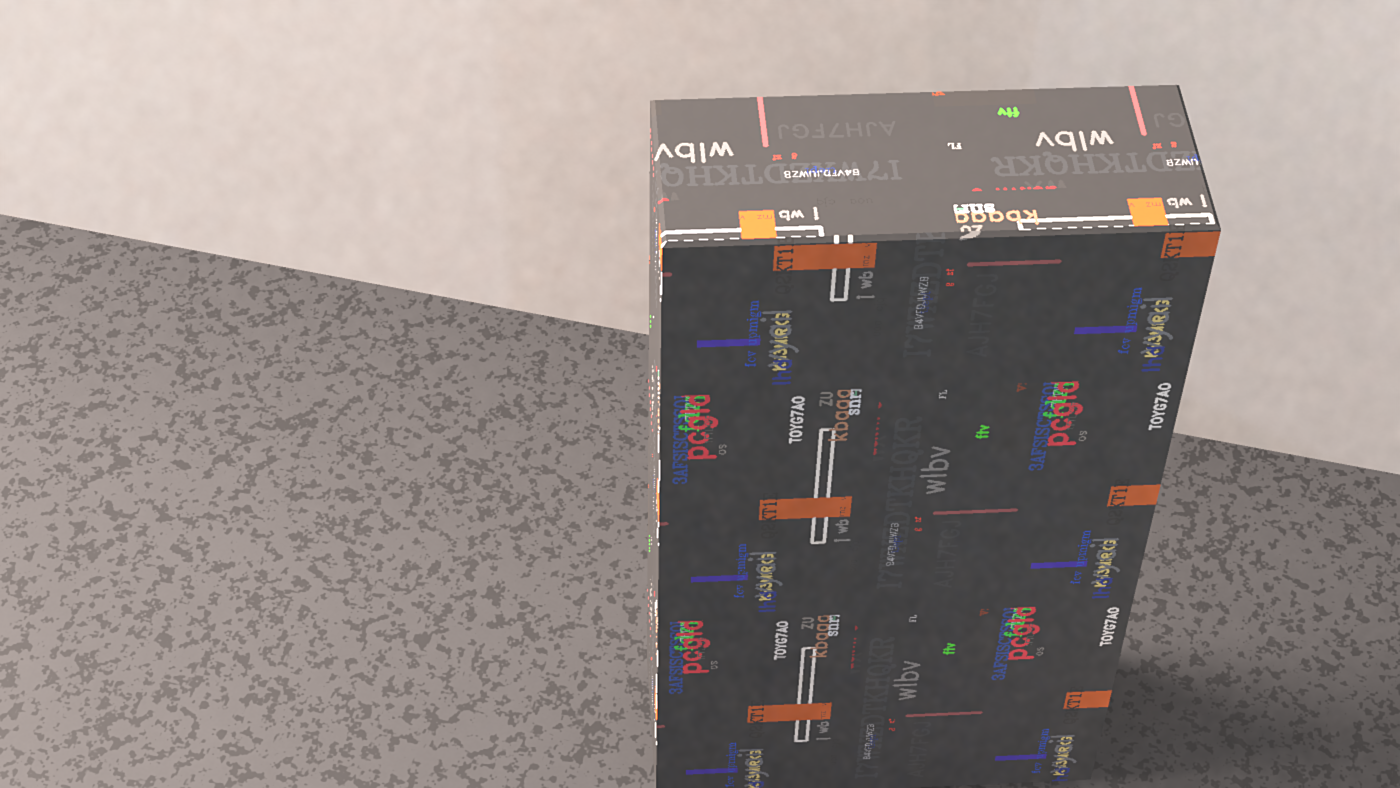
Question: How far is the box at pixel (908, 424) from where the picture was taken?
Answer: 18 inches

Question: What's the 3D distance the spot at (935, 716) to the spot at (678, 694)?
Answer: 2 inches

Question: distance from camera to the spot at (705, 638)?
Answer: 20 inches

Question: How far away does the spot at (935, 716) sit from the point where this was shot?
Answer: 21 inches

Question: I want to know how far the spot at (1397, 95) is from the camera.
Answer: 21 inches

